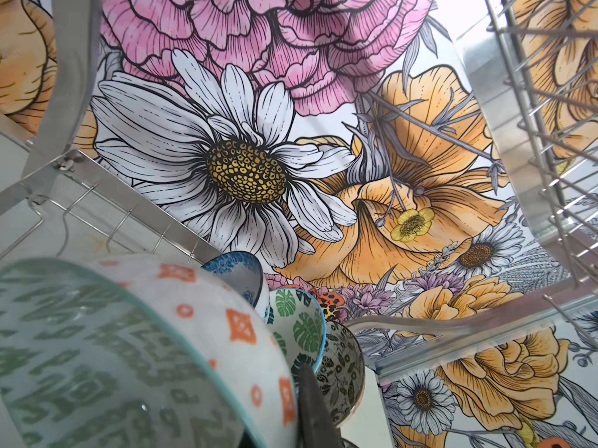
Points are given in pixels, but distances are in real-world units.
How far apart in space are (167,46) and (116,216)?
16.3 centimetres

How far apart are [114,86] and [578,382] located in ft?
2.595

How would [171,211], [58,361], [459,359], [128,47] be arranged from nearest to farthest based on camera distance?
1. [58,361]
2. [128,47]
3. [171,211]
4. [459,359]

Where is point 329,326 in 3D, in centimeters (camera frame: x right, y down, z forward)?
(3.8, 12.3, 31.7)

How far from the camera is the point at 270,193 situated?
1.132 feet

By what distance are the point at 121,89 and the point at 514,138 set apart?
0.365 metres

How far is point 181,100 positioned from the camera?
10.80 inches

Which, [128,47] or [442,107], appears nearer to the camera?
[128,47]

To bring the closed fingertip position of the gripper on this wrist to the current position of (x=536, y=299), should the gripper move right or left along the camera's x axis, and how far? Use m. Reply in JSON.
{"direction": "right", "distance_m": 0.223}

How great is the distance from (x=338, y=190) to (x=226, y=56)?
0.194 m

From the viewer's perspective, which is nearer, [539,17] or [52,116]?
[52,116]

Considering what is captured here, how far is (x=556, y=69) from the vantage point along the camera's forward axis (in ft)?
0.934

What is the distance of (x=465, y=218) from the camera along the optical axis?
0.390 metres

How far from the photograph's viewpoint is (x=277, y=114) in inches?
11.38

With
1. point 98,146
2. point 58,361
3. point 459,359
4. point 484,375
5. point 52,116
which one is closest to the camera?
point 58,361

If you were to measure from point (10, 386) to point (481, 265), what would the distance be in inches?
22.11

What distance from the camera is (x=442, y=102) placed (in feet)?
0.970

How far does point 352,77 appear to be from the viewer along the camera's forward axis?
0.901 ft

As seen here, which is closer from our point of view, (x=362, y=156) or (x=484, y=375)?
(x=362, y=156)

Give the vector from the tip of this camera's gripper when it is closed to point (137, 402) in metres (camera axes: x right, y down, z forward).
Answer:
(-0.073, 0.025, 0.022)

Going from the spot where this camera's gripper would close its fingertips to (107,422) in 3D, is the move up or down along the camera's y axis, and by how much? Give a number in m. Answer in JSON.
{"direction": "down", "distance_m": 0.030}

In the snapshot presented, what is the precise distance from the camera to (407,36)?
25.9cm

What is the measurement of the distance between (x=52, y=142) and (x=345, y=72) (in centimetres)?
27.2

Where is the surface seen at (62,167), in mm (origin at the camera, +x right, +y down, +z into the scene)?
(-207, -46, 213)

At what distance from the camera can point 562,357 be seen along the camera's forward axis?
0.463 meters

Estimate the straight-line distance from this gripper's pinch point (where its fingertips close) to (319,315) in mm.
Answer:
167

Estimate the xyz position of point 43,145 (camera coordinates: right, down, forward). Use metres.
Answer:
(-0.211, -0.060, 0.201)
